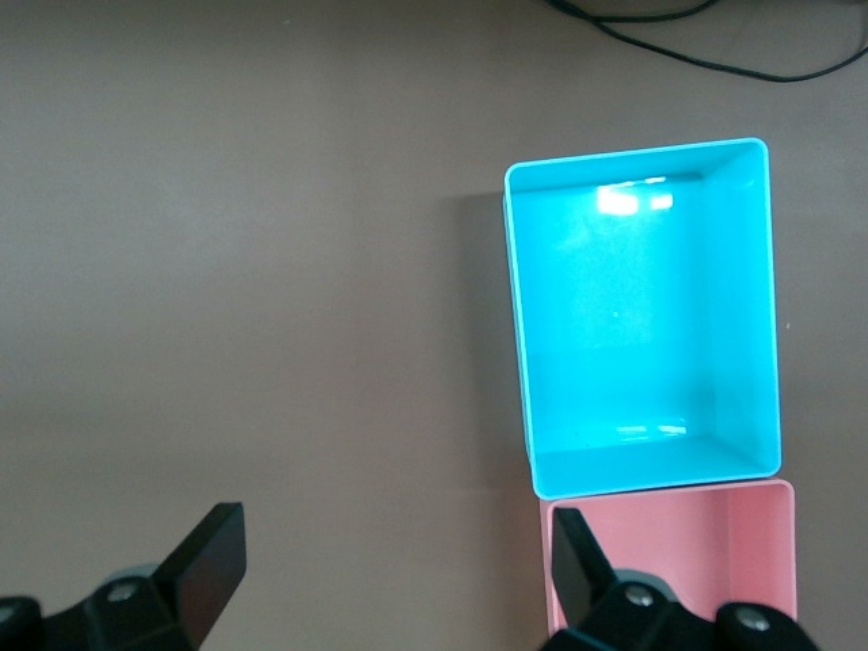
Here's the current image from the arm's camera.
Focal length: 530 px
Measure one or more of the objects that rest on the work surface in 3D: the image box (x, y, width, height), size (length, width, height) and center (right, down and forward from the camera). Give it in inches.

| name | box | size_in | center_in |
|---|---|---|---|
| blue plastic bin | [505, 138, 276, 361] | [12.7, 9.6, 3.6] | [8.0, -0.2, 21.3] |

